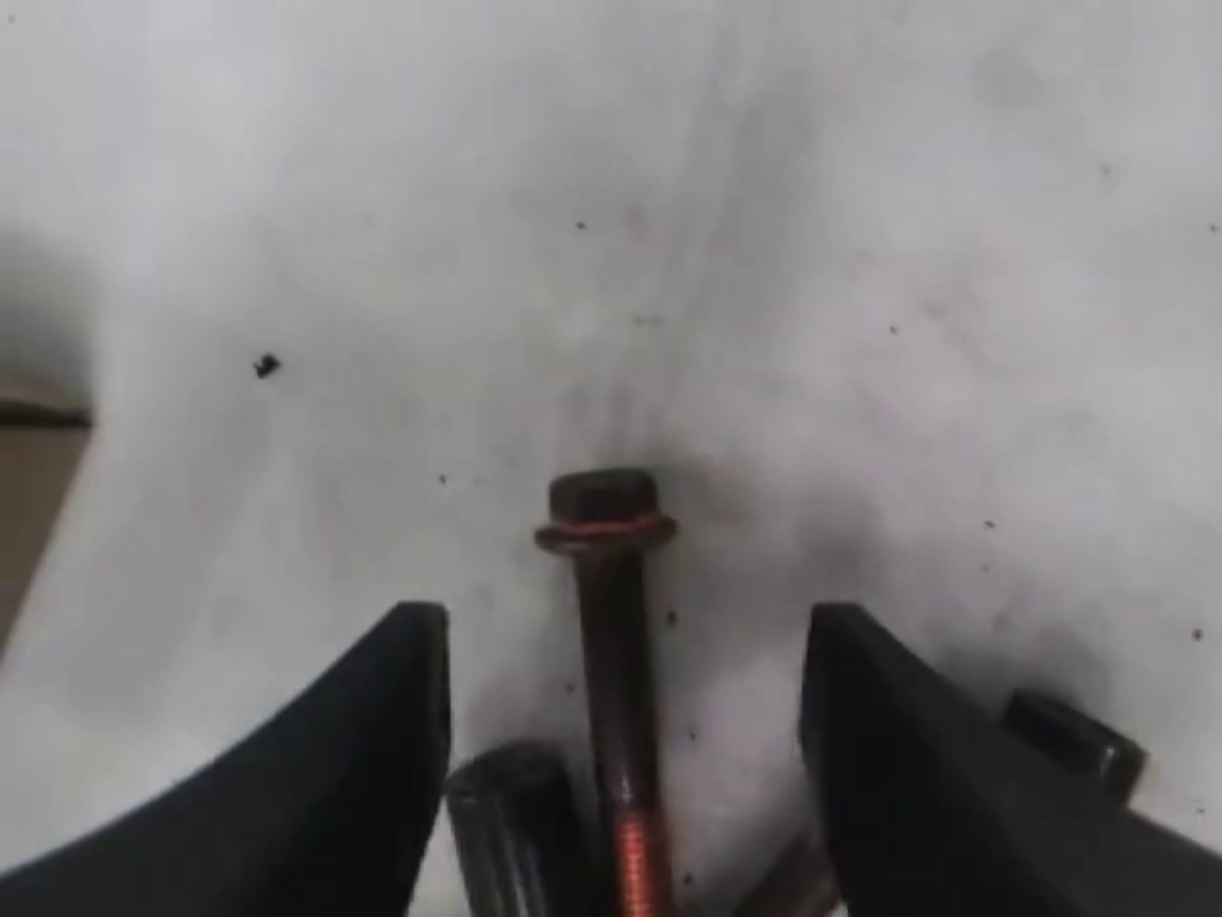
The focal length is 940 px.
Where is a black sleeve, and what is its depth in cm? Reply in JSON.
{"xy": [510, 828], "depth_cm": 12.2}
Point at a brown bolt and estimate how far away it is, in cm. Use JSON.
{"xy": [611, 633], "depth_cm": 13.4}
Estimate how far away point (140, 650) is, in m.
0.152
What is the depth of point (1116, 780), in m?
0.129
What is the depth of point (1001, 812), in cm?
7.3
